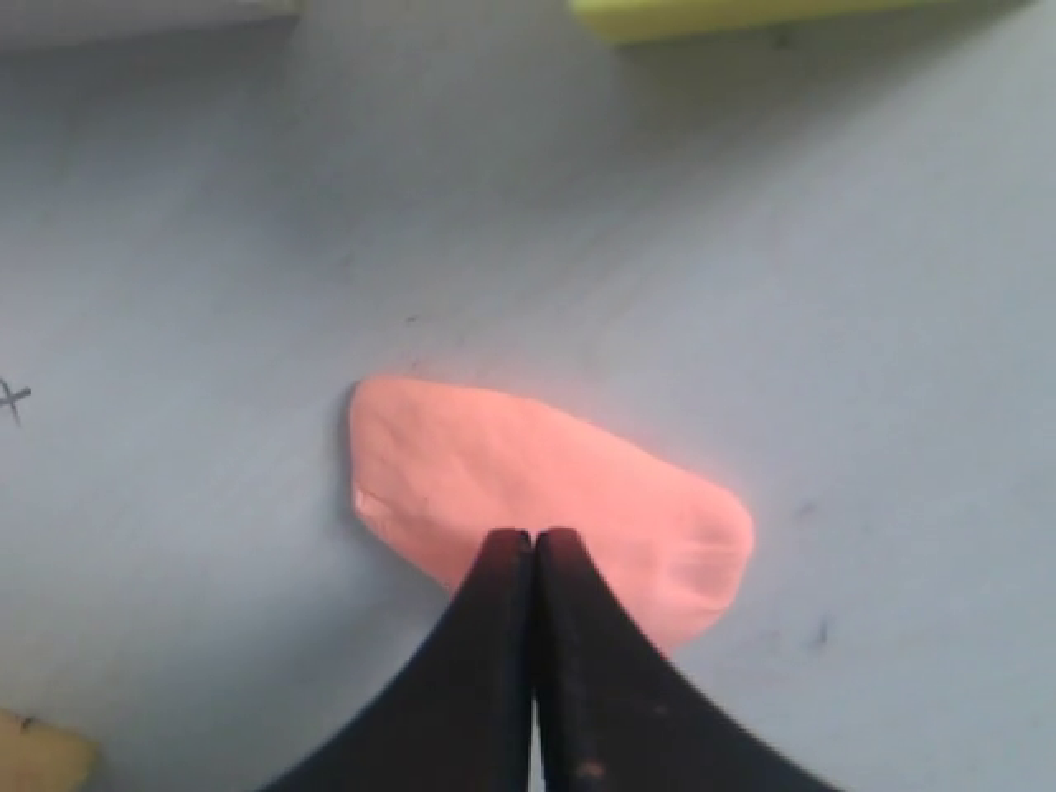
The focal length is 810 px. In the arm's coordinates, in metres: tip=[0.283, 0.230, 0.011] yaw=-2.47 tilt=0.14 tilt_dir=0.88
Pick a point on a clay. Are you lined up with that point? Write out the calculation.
Clay: at (452, 462)
Going straight down, the gripper lands at: (548, 526)
Offset right in the image ≈ -0.017 m
Offset up in the image ≈ 0.009 m
Image right, in the arm's axes = (cos(yaw), sin(yaw)) = (cos(-2.47), sin(-2.47)) = (-0.783, -0.622)
Image up, in the arm's axes = (-sin(yaw), cos(yaw)) = (0.622, -0.783)
Move = offset right · image right + offset up · image up = -0.017 · (-0.783, -0.622) + 0.009 · (0.622, -0.783) = (0.019, 0.004) m
Goal = tip + move = (0.283, 0.230) + (0.019, 0.004) = (0.302, 0.234) m
Length of the move = √(0.019² + 0.004²) = 0.019 m
Lined up (within 0.02 m)? 0.019 < 0.02, so yes
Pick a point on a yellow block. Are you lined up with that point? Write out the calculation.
Yellow block: at (621, 28)
Going straight down, the gripper lands at: (548, 526)
Offset right in the image ≈ 0.006 m
Offset up in the image ≈ 0.077 m
Image right, in the arm's axes = (cos(yaw), sin(yaw)) = (cos(-2.47), sin(-2.47)) = (-0.783, -0.622)
Image up, in the arm's axes = (-sin(yaw), cos(yaw)) = (0.622, -0.783)
Move = offset right · image right + offset up · image up = 0.006 · (-0.783, -0.622) + 0.077 · (0.622, -0.783) = (0.043, -0.064) m
Goal = tip + move = (0.283, 0.230) + (0.043, -0.064) = (0.326, 0.166) m
Length of the move = √(0.043² + (-0.064)²) = 0.077 m
Lined up (within 0.02 m)? 0.077 ≥ 0.02, so no
